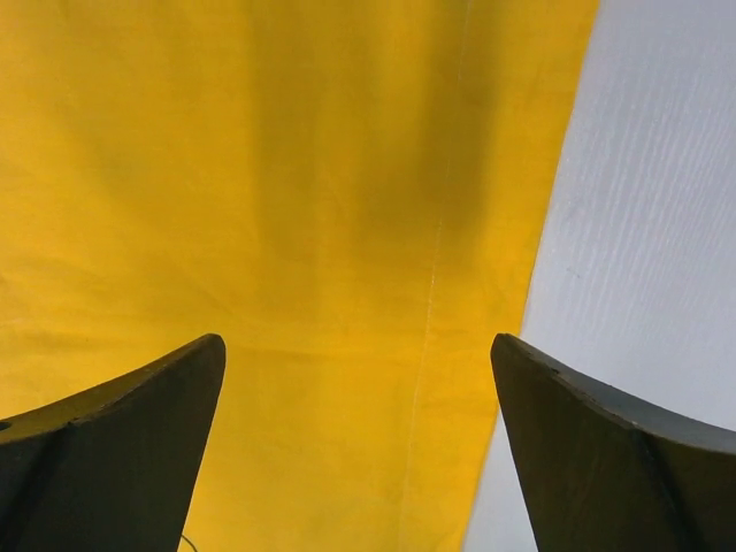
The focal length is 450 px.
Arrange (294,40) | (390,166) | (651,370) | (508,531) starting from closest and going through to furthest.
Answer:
(294,40) < (390,166) < (651,370) < (508,531)

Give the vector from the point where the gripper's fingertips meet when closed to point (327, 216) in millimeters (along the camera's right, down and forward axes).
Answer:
(-13, -45, 32)

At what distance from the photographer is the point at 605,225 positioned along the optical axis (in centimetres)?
18.1

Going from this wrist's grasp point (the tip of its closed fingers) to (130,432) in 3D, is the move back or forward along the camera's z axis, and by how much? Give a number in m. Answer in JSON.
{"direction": "back", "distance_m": 0.060}

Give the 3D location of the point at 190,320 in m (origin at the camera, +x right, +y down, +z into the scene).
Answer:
(-0.083, 0.019, 0.209)

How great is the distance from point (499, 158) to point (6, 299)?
22.7 cm

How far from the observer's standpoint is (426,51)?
0.150 meters

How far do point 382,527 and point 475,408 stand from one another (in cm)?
11.8

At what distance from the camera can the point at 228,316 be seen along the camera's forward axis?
0.681ft

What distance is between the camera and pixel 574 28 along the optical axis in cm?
14.6

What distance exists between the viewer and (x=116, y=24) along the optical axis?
0.149m

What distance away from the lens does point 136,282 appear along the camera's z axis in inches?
7.87

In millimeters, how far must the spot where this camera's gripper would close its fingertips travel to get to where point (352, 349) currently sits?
67

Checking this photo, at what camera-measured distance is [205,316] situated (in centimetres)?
20.8

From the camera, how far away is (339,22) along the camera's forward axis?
14.7 centimetres

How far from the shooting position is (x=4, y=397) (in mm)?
239

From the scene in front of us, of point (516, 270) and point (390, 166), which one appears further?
point (516, 270)

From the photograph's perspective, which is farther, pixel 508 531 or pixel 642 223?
pixel 508 531

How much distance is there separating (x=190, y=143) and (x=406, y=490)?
0.730 ft

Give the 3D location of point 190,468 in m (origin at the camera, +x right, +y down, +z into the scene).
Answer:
(-0.048, 0.051, 0.121)

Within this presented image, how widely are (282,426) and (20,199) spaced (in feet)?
0.524

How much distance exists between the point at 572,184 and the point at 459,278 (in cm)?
5.8

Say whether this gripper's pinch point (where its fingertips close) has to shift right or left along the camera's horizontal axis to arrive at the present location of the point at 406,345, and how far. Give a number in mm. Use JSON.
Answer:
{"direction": "right", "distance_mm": 22}

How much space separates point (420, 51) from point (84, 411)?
14.0 centimetres

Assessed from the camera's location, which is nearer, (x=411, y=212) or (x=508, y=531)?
(x=411, y=212)

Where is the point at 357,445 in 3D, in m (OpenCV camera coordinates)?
(-0.006, 0.092, 0.249)

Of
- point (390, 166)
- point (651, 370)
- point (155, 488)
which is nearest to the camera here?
point (155, 488)
